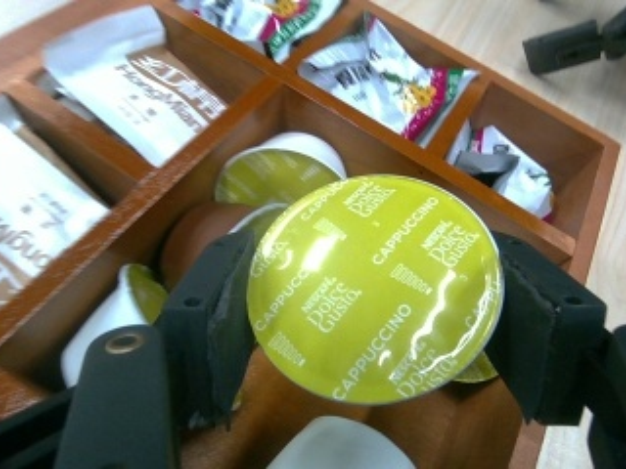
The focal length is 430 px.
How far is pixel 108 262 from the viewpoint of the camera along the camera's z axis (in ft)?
0.391

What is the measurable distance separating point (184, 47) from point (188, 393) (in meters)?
0.142

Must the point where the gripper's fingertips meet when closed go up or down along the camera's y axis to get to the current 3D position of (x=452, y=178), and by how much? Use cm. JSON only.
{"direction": "up", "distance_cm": 2.7}

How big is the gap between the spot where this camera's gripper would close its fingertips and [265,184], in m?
0.052

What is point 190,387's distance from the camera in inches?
2.88

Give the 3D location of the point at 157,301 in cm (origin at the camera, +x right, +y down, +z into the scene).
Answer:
(-4.5, 2.0, 12.4)

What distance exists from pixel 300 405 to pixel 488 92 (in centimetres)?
15.0

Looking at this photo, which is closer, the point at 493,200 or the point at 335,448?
the point at 335,448

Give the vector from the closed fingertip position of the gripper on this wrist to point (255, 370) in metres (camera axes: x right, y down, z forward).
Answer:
(-0.033, 0.041, 0.038)

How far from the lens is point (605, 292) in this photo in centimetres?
19.7

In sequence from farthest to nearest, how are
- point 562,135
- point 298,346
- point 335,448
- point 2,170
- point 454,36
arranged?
point 454,36 > point 562,135 > point 2,170 > point 335,448 > point 298,346

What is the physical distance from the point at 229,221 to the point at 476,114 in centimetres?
12.8

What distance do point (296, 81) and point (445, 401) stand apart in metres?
0.131

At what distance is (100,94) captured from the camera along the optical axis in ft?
0.472

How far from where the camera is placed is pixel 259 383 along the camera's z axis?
0.491 feet

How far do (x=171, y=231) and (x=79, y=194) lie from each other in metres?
0.031

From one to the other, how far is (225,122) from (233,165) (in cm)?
1.4

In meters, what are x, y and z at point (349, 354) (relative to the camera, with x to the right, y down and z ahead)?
(0.007, 0.022, 0.078)

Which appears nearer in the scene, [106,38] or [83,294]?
[83,294]

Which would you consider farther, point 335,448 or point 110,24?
point 110,24

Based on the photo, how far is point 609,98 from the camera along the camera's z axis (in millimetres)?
271

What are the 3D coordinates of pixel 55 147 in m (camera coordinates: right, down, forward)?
(-0.083, -0.028, 0.139)

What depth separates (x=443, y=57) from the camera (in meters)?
0.183

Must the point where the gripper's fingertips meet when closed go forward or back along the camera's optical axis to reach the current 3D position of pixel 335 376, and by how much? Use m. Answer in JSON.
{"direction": "back", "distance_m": 0.036}

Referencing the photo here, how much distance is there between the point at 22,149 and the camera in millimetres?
135

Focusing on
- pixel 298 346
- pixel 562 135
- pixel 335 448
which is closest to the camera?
pixel 298 346

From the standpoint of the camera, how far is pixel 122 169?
5.03 inches
